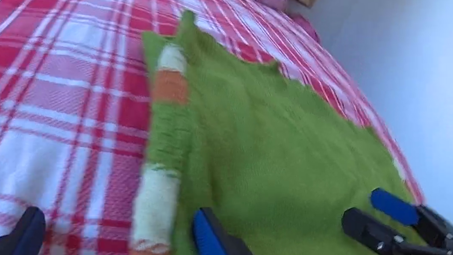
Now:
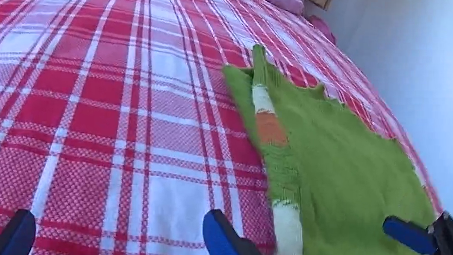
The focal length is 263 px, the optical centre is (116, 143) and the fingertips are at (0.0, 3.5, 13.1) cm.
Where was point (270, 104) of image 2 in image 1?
[181, 64]
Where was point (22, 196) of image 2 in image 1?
out of view
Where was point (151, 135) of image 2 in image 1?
[27, 94]
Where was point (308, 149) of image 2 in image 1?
[229, 118]
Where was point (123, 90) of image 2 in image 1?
[18, 54]
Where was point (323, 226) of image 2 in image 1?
[226, 207]
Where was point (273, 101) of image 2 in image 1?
[189, 63]
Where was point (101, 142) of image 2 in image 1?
out of view
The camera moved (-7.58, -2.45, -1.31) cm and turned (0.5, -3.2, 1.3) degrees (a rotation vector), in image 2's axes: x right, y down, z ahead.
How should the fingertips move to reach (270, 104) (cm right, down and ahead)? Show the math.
In image 1: (181, 64)
Lens distortion: too large to triangulate
Depth ≈ 19.7 cm
Right of the camera ≈ 13.2 cm
Down from the camera ≈ -3.4 cm
From the fingertips = (right, down, depth) - fingertips = (13.2, -3.4, 19.7) - (0.0, 3.5, 13.1) = (13.2, -6.9, 6.6) cm
Between the fingers? no
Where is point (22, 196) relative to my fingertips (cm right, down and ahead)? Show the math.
In image 1: out of view, so can't triangulate
Depth ≈ 13.3 cm
Right of the camera ≈ -5.1 cm
Down from the camera ≈ 2.8 cm
From the fingertips = (right, down, depth) - fingertips = (-5.1, 2.8, 13.3) - (0.0, 3.5, 13.1) = (-5.1, -0.7, 0.2) cm
Between the fingers? no
